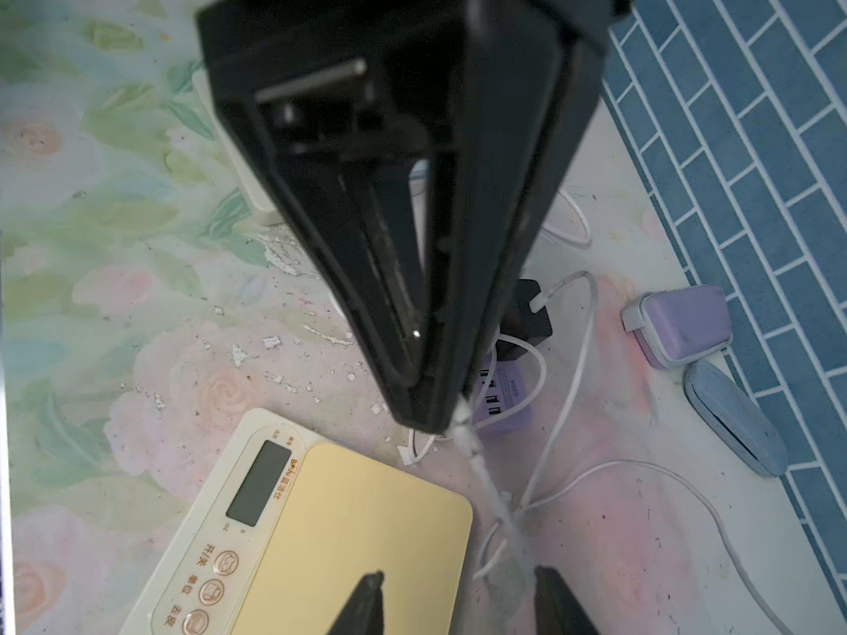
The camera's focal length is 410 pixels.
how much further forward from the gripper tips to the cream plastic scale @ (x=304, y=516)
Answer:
0.123 m
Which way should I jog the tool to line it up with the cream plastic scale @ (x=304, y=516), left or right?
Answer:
Left
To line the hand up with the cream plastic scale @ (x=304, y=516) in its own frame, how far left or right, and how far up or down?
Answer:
Left 0.092 m / down 0.111 m
